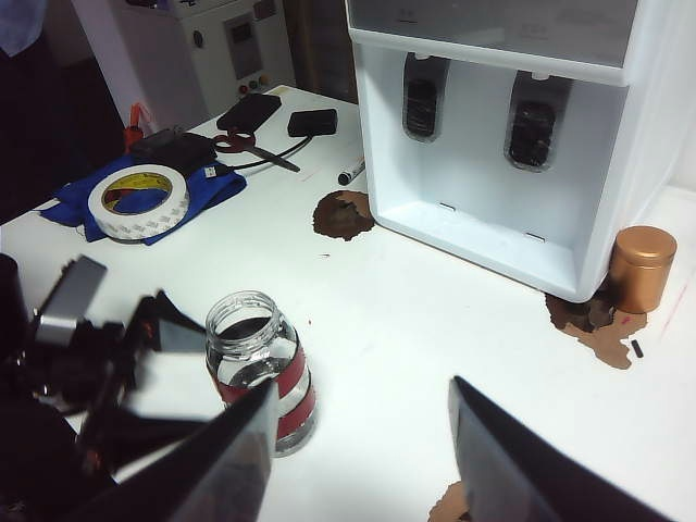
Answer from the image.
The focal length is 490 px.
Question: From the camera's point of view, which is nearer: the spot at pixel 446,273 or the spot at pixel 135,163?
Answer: The spot at pixel 446,273

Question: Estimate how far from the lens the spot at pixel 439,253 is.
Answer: 523 millimetres

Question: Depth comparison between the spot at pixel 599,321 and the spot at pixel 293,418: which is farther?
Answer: The spot at pixel 599,321

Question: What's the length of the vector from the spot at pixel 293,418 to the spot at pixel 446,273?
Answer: 228 millimetres

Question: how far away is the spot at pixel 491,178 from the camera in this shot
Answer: 477 millimetres

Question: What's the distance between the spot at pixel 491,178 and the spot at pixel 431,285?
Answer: 118 millimetres

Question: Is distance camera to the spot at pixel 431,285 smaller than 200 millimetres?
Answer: No

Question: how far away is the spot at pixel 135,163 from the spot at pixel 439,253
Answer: 433 millimetres

